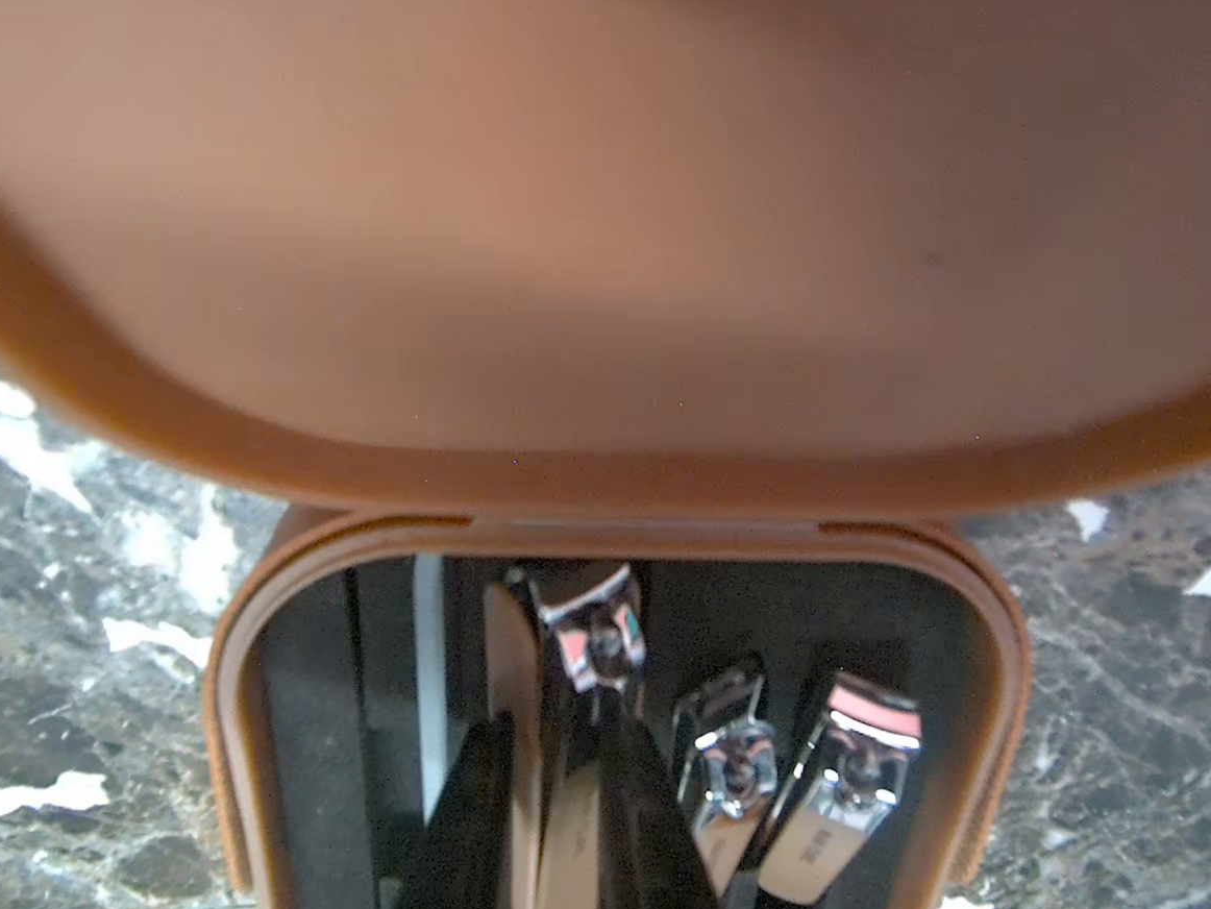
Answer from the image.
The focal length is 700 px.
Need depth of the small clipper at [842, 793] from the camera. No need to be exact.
10 centimetres.
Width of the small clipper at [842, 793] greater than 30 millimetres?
Nope.
